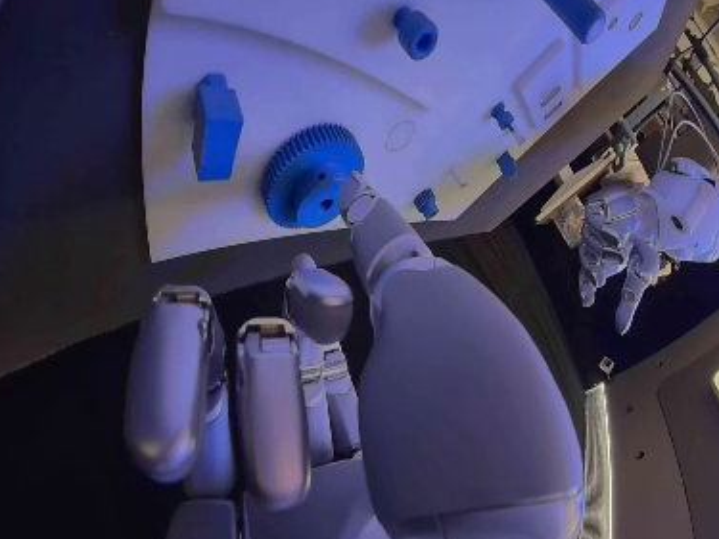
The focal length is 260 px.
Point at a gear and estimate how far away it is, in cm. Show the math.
Location: (311, 175)
Opposite edges: (282, 224), (337, 126)
Size in pixels = √((337 − 282)² + (224 − 126)²) = 112 px
Actual size ≈ 5.2 cm
Depth = focal length × actual size ÷ size in pixels = 260 × 5.2 ÷ 112 = 12.1 cm
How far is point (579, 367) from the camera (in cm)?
230.2
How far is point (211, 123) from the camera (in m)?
0.060
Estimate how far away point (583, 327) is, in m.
2.281
